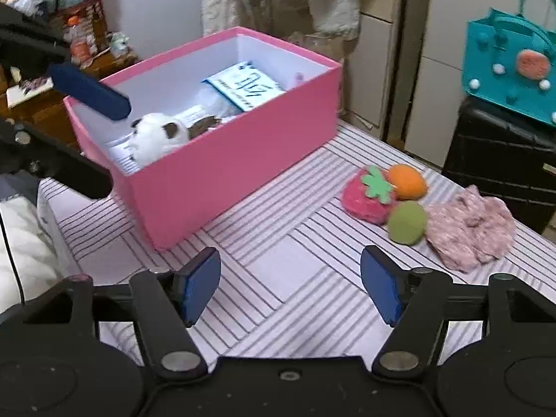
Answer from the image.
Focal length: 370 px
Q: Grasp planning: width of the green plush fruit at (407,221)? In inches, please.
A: It measures about 1.6 in.
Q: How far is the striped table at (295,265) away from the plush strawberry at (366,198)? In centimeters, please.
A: Estimated: 10.1 cm.
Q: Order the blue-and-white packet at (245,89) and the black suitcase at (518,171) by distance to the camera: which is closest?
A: The nearer one is the blue-and-white packet.
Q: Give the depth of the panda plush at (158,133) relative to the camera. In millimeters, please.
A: Estimated at 401 mm.
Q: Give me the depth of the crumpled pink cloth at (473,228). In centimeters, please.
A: I'd estimate 34.9 cm.
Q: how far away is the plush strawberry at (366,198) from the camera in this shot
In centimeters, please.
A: 37.8 cm.
